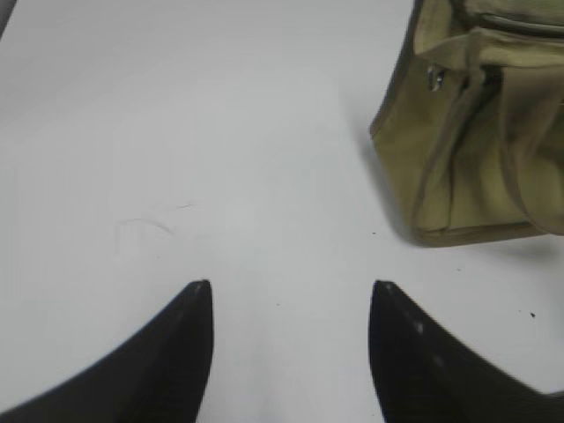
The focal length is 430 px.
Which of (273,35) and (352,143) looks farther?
(273,35)

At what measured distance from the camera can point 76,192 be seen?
0.440m

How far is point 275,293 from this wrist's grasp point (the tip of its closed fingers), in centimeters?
25.4

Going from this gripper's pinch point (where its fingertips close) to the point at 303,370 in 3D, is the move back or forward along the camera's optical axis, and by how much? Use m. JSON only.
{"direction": "forward", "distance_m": 0.206}

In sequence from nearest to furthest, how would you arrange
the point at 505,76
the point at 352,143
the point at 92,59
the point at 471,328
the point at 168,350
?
the point at 168,350
the point at 505,76
the point at 471,328
the point at 352,143
the point at 92,59

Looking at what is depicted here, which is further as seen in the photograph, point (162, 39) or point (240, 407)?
point (162, 39)

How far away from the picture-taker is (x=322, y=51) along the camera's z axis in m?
0.634

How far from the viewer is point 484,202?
1.187ft

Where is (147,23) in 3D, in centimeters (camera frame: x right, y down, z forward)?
(-21.2, -27.3, 67.5)

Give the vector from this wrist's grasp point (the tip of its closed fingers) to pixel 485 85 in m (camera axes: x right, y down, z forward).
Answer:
(0.134, -0.110, 0.175)

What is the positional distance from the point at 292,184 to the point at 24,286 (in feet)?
0.851

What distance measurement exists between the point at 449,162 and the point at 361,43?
0.362m

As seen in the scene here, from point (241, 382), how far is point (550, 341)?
0.245 metres

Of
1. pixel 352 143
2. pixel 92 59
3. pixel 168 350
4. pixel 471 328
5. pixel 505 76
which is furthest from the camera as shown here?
pixel 92 59

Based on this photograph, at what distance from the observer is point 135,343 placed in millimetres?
85

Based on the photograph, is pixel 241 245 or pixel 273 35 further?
pixel 273 35

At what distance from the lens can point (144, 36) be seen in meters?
0.648

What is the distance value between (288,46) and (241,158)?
246 millimetres

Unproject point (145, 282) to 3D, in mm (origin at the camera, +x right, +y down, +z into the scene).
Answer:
(-119, 71, 373)

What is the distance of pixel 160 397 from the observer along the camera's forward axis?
0.250 ft

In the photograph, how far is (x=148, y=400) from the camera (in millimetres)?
69

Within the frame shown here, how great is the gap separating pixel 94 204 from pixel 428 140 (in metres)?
0.326

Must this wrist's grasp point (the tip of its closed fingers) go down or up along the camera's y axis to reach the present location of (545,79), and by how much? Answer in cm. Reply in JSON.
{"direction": "up", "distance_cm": 11.1}

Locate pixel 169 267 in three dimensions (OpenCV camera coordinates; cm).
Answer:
(-10.2, 6.0, 38.4)

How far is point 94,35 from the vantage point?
645 millimetres

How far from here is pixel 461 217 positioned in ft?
1.239
